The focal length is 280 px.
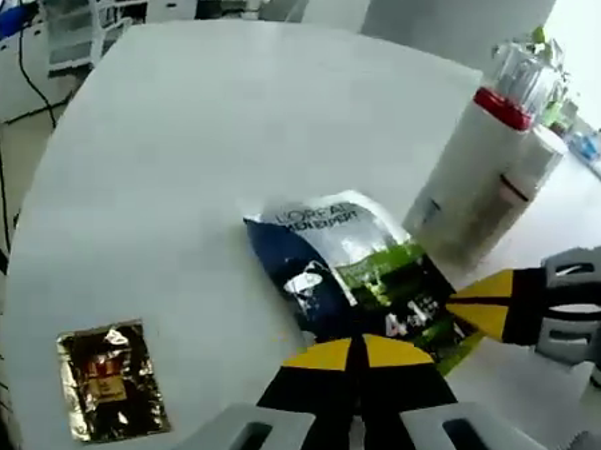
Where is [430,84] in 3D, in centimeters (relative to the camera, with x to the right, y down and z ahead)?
(31.7, -35.7, 59.6)

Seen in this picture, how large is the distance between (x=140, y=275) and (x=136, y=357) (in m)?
0.051

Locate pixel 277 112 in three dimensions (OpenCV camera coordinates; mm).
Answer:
(-31, -131, 315)

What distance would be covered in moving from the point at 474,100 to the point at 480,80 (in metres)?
1.264

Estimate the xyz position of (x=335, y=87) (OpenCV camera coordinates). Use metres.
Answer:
(0.051, -0.222, 0.418)

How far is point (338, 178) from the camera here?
0.249 meters

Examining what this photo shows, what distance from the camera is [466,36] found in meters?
1.942

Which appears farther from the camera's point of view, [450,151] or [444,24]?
[444,24]

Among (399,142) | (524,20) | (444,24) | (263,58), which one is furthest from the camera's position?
(444,24)

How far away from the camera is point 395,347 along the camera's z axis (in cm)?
8.9

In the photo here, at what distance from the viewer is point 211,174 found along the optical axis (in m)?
0.224

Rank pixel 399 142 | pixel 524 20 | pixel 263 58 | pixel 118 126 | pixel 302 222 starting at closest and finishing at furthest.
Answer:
pixel 302 222
pixel 118 126
pixel 399 142
pixel 263 58
pixel 524 20

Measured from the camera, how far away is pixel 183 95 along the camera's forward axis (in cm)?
31.4

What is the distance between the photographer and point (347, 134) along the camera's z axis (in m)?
0.311

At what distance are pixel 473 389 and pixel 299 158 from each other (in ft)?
0.770

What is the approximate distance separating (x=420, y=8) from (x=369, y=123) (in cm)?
314.6

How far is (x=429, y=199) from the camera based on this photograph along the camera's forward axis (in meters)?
0.185

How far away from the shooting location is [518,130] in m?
0.119

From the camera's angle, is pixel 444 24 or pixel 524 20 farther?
pixel 444 24

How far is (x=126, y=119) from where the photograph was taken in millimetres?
261

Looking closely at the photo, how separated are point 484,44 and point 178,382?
2997 millimetres

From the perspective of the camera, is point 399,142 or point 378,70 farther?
point 378,70

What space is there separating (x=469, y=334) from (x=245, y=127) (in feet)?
0.902
